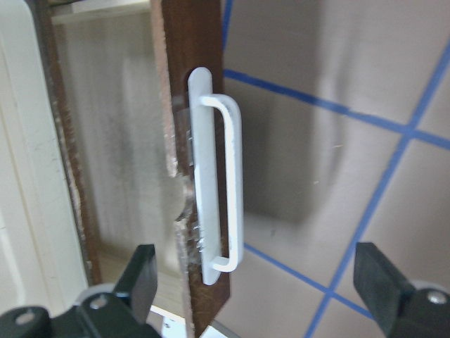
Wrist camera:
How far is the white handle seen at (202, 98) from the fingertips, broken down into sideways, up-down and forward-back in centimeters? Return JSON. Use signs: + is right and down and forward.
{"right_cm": -3.5, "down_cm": -7.1, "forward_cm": 10.7}
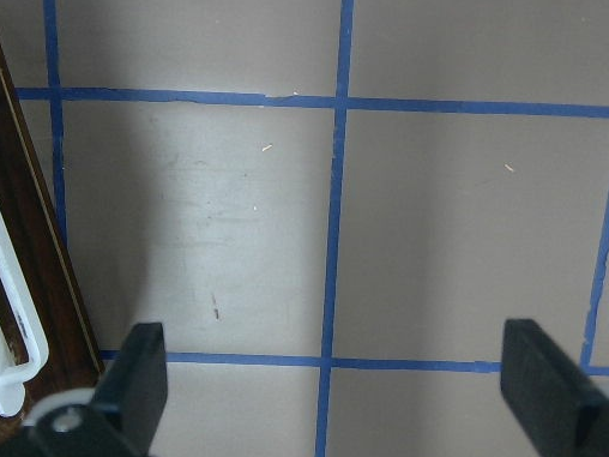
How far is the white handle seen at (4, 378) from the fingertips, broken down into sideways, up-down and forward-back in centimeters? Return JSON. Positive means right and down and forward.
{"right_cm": -18.7, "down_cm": 10.4, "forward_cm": 15.3}
